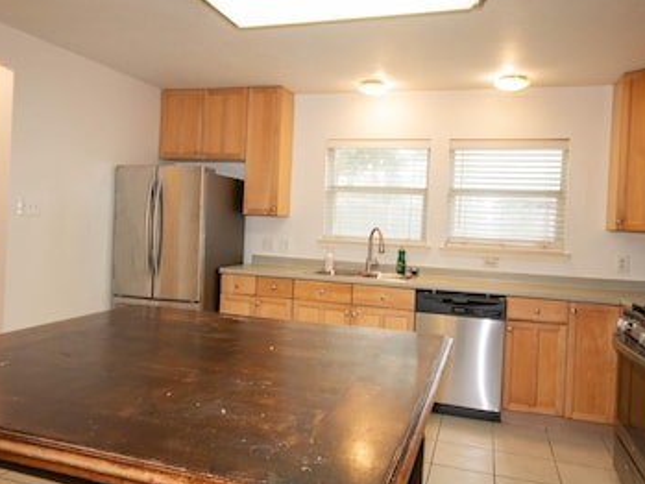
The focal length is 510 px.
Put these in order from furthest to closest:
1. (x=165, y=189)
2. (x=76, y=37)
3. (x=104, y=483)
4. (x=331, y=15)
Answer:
(x=165, y=189) > (x=76, y=37) > (x=331, y=15) > (x=104, y=483)

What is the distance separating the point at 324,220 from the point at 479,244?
1325mm

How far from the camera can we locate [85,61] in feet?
12.0

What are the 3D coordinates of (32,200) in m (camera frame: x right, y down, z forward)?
(-1.92, -0.28, 3.31)

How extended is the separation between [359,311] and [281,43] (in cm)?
196

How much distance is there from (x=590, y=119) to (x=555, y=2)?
5.70ft

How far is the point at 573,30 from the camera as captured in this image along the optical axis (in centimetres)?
281

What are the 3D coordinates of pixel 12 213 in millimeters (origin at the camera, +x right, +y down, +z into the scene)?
(-1973, -185, 3172)

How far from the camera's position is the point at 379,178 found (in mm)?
4443

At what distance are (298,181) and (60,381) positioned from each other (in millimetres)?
3465

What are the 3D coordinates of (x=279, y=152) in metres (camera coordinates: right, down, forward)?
(-0.37, -0.77, 4.34)

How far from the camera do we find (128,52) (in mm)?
3488

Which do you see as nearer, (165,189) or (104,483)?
(104,483)

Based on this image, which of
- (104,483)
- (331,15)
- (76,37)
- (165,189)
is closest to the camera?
(104,483)

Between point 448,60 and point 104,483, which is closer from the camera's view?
point 104,483

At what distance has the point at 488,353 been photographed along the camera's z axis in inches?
142

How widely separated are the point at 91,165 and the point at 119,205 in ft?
1.28

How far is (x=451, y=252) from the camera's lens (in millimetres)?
4263

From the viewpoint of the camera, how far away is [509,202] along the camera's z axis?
414 cm

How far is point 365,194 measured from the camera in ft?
14.7

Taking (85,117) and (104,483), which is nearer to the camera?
(104,483)

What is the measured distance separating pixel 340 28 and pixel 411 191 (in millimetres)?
1787

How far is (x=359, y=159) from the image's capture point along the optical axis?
4496 millimetres
